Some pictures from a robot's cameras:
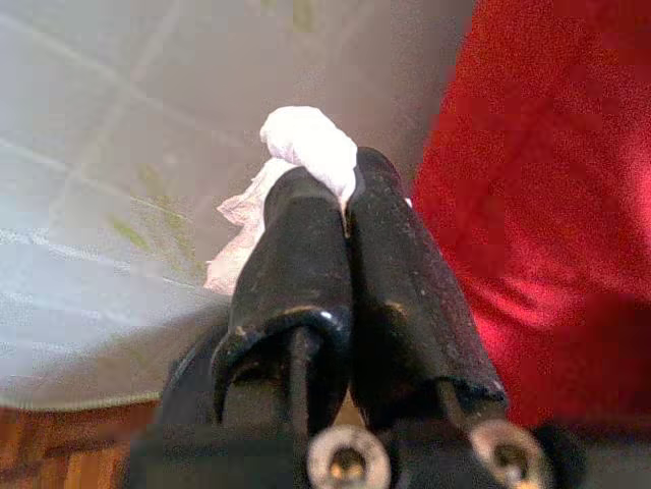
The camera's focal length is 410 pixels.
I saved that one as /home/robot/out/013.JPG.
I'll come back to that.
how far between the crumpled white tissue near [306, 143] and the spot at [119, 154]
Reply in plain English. Measured point to point, the crumpled white tissue near [306, 143] and the spot at [119, 154] are 29.0 cm apart.
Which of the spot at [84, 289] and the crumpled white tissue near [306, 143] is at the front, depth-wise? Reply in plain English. Looking at the spot at [84, 289] and the crumpled white tissue near [306, 143], the camera sits closer to the crumpled white tissue near [306, 143].
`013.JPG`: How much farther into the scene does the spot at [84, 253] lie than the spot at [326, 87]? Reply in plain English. Relative to the camera, the spot at [84, 253] is deeper than the spot at [326, 87] by 11.9 cm.
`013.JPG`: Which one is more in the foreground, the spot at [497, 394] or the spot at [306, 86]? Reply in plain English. Between the spot at [497, 394] and the spot at [306, 86], the one more in the foreground is the spot at [497, 394].
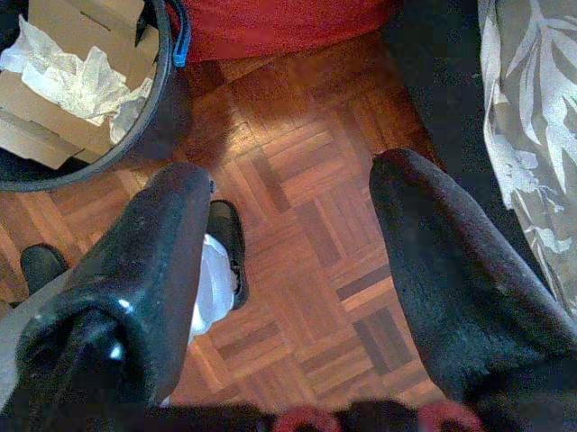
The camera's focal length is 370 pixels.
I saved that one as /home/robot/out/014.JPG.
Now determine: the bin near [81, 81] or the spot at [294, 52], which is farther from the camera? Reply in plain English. Between the bin near [81, 81] and the spot at [294, 52], the one lying at greater depth is the spot at [294, 52].
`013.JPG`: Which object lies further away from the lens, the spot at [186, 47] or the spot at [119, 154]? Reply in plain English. Of the spot at [186, 47] and the spot at [119, 154], the one farther from the camera is the spot at [119, 154].
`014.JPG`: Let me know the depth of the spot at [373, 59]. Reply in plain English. The picture puts the spot at [373, 59] at a depth of 63.6 cm.
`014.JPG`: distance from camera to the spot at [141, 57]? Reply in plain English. Along the camera's viewing axis, the spot at [141, 57] is 47.1 cm out.
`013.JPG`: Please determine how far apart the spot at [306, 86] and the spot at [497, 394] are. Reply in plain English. Measured in 3D, the distance from the spot at [306, 86] to the spot at [497, 394] is 25.8 cm.
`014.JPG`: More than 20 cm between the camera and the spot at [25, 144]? Yes.
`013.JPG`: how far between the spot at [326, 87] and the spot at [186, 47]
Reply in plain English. The spot at [326, 87] and the spot at [186, 47] sit about 9.5 cm from each other.
